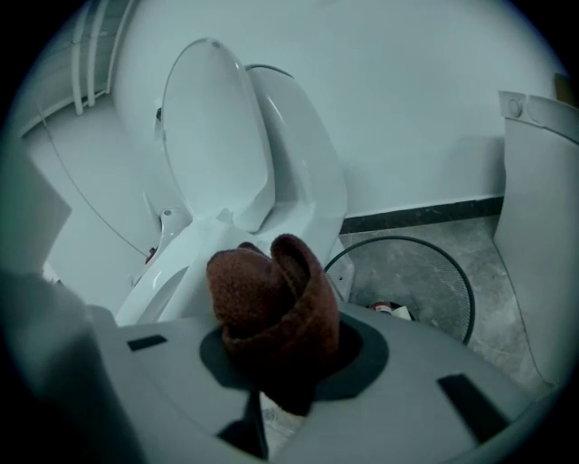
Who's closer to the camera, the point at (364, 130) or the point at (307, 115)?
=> The nearer one is the point at (307, 115).
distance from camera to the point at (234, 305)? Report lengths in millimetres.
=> 65 mm from the camera.
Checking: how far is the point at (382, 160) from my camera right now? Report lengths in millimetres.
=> Somewhere near 415 mm.
